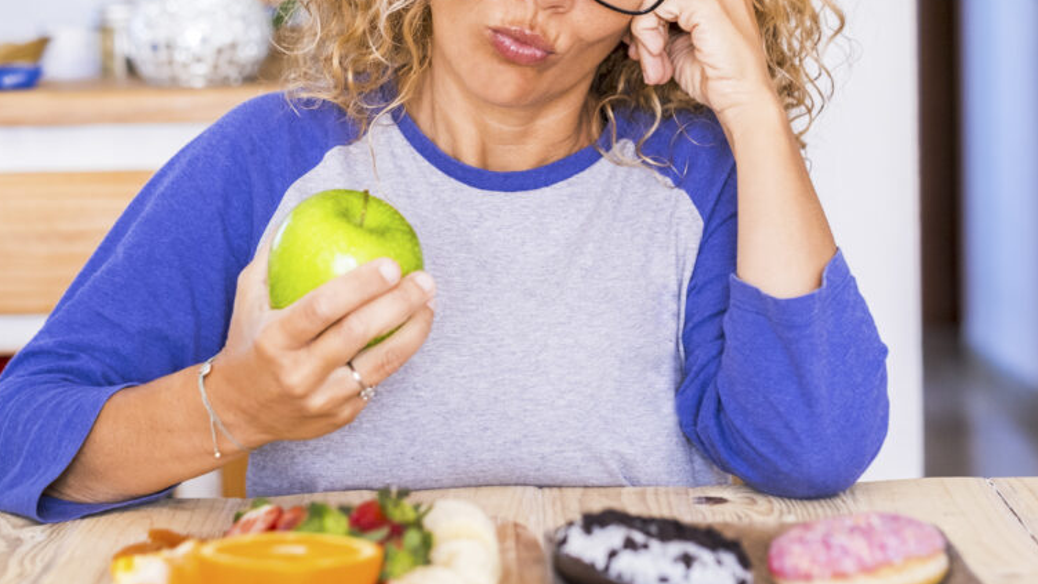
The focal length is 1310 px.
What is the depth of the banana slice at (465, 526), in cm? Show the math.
Edge pixels: (425, 526), (495, 527)
Real size ≈ 4.1 cm
Size in the image = √((495 − 425)² + (527 − 526)²) = 70 px
Depth = focal length × real size ÷ size in the image = 1310 × 4.1 ÷ 70 = 76.7 cm
